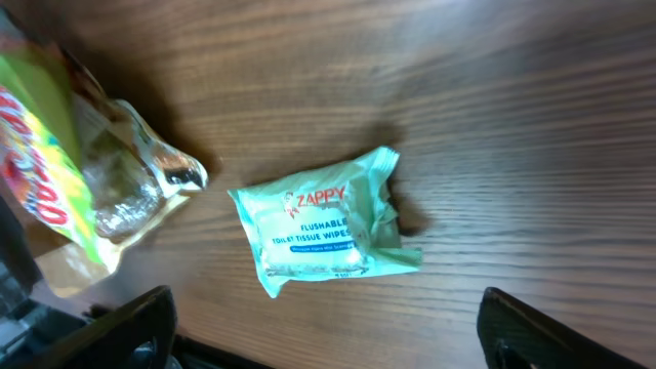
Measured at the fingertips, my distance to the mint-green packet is 3.4 in.
